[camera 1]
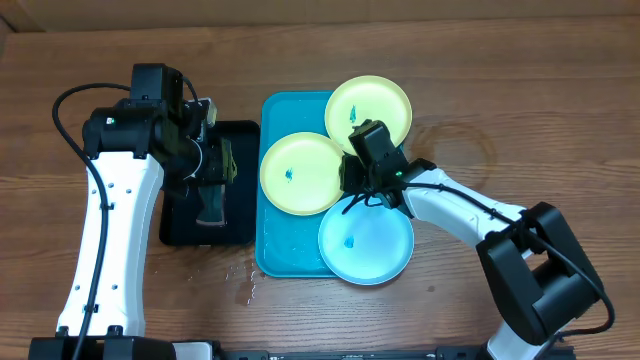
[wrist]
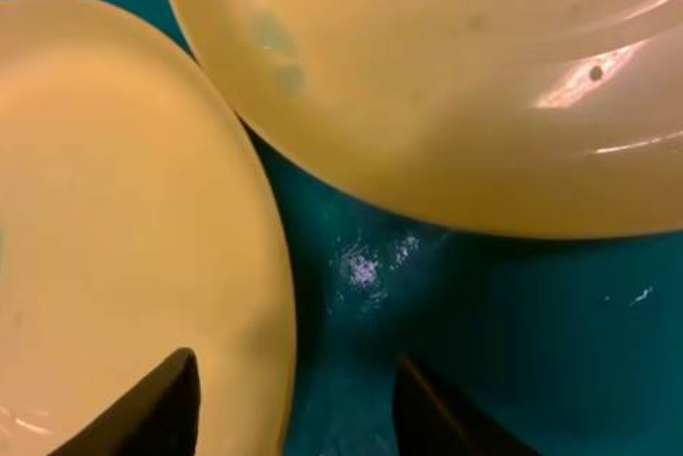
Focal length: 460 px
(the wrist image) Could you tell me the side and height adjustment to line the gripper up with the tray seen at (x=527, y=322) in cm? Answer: Right 5.5 cm, up 0.0 cm
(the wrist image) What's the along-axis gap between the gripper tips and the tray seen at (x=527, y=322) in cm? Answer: 1.6 cm
